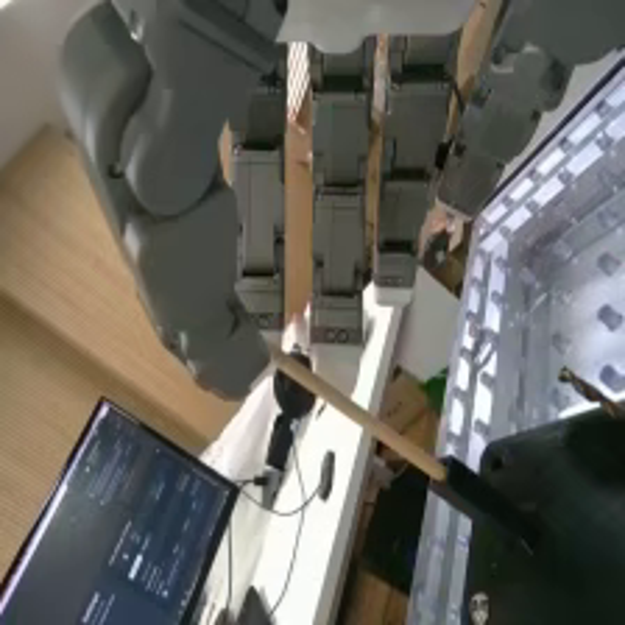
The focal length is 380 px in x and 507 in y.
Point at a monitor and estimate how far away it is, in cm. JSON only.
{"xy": [132, 531], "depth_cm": 73.4}
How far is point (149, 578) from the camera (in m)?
0.72
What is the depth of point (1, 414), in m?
2.18
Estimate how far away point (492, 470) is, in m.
0.19
